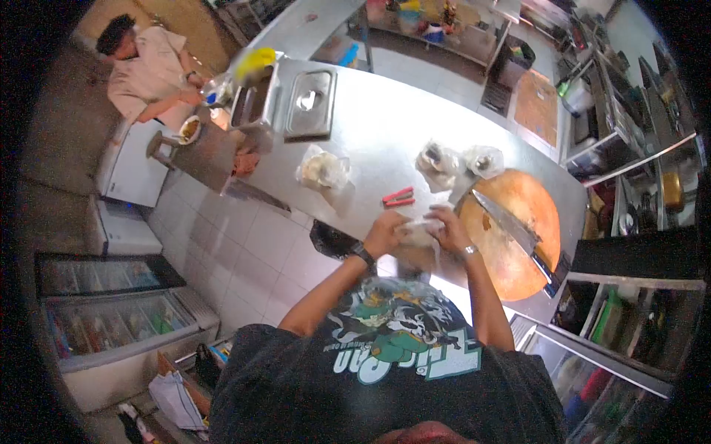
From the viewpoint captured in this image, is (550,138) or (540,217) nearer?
(540,217)

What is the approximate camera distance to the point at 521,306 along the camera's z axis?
0.578 meters

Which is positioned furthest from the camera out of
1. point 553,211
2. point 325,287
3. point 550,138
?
point 550,138

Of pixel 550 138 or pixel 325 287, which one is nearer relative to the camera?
pixel 325 287

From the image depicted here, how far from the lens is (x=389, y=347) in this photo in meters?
0.269

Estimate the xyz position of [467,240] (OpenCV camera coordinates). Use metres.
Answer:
(0.237, 0.039, 0.482)

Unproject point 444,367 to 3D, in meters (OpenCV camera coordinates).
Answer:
(0.099, 0.177, 0.226)

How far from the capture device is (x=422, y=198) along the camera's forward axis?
26.68 inches

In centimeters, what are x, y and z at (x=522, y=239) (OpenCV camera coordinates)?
(46.0, 4.6, 54.3)

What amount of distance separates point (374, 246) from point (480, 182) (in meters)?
0.361

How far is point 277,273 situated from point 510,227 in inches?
55.08

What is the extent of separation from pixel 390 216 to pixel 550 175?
0.609 meters

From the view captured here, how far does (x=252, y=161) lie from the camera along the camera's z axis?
2.370 feet

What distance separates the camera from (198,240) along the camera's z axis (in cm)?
156.7

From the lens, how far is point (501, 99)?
54.06 inches

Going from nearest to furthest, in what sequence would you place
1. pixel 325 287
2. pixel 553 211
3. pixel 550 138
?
pixel 325 287 → pixel 553 211 → pixel 550 138

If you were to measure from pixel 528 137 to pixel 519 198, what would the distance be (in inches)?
51.11

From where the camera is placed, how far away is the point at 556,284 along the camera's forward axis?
55.8cm

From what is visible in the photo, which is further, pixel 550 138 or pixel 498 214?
pixel 550 138

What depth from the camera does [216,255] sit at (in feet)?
5.131

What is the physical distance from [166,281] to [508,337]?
91.93 inches

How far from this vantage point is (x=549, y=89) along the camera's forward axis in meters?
1.339

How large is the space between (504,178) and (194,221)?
211.4cm
